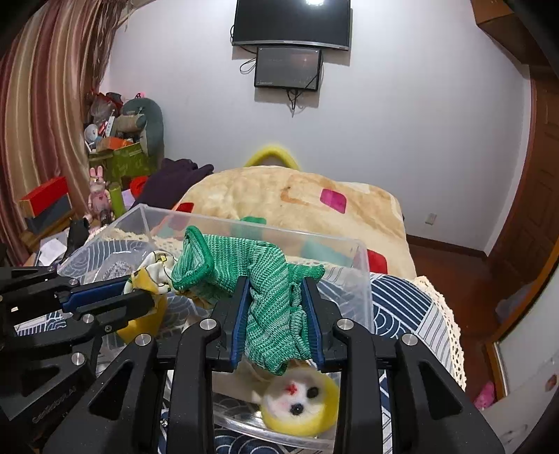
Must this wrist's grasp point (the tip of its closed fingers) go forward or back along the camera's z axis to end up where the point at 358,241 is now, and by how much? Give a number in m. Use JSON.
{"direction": "forward", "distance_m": 0.052}

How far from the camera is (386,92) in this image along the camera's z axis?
1019 millimetres

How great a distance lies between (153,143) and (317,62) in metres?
1.269

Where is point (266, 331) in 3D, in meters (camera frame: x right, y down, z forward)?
(-0.003, 0.046, 0.092)

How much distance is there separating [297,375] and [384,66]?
1552 millimetres

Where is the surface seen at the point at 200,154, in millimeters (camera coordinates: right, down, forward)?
(-557, -593, 1519)

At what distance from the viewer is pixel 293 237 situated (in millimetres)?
197

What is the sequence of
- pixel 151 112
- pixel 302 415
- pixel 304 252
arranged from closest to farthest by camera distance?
pixel 302 415
pixel 304 252
pixel 151 112

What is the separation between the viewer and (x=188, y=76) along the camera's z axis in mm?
1186

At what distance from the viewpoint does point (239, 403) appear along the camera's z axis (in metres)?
0.119

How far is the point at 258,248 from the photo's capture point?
0.406 ft

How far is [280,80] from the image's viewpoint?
1076 mm

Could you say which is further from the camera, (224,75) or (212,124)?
(212,124)

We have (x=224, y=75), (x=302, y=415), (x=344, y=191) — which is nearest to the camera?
(x=302, y=415)

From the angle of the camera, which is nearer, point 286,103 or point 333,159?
point 286,103

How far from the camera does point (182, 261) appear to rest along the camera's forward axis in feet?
0.410

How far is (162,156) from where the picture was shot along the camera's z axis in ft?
5.094

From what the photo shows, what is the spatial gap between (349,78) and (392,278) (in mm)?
1337

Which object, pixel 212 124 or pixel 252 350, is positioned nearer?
pixel 252 350

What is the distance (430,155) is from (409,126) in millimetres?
260

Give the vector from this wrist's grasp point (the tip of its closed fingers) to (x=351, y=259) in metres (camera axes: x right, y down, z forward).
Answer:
(0.071, -0.012, 0.061)

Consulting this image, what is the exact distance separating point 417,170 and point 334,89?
792mm

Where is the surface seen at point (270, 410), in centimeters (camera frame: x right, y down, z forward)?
(-0.2, 9.8, 9.0)

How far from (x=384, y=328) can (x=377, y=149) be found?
1384 millimetres

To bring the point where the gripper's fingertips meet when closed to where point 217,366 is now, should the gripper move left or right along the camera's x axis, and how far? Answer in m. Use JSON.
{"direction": "left", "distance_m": 0.021}

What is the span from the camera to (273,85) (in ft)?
3.612

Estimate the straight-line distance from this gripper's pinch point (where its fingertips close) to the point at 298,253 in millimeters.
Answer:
81
